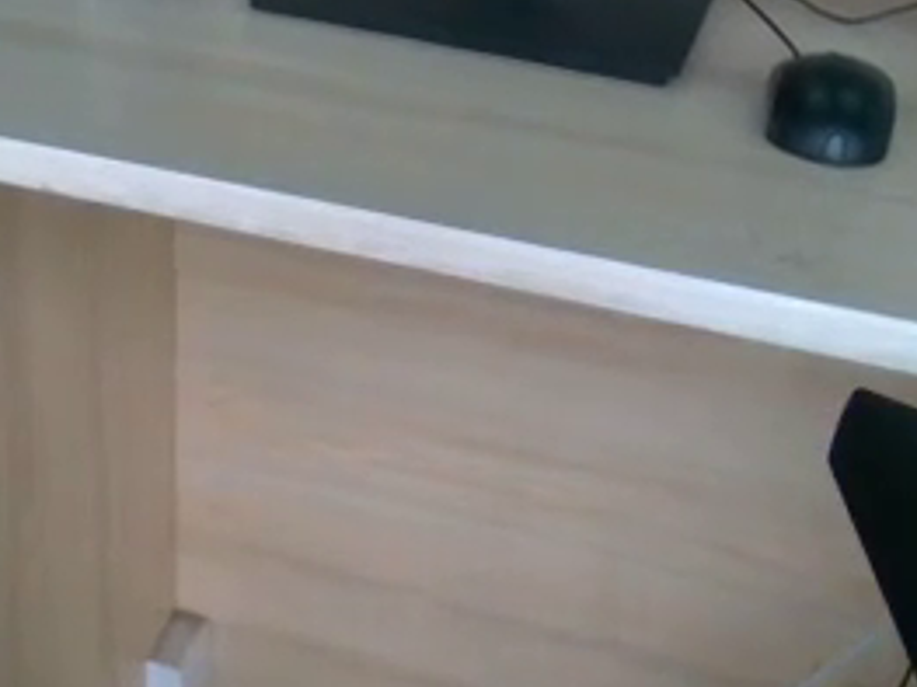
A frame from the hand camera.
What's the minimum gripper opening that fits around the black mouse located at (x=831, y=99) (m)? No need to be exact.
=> 0.05
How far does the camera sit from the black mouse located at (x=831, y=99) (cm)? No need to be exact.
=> 47
